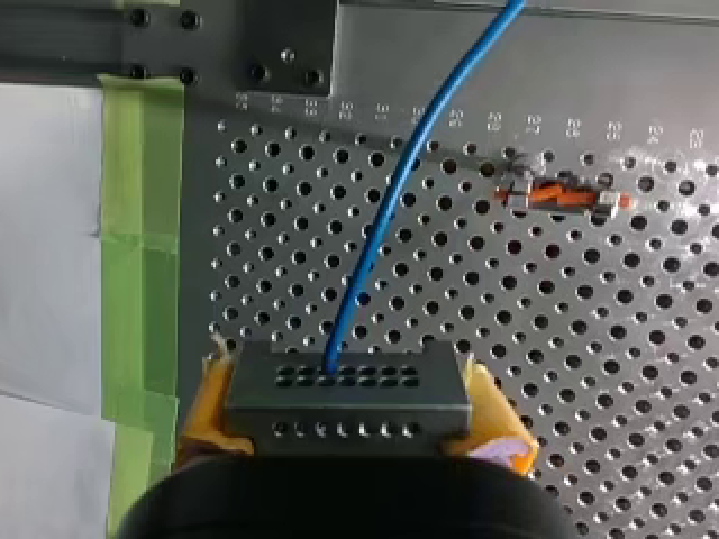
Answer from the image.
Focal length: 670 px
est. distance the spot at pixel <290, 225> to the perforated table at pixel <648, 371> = 22 centimeters.
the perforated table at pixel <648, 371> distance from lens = 38 centimeters.
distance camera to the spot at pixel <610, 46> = 35 centimeters.
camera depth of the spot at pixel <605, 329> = 37 centimeters.
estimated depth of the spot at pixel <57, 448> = 45 centimeters.
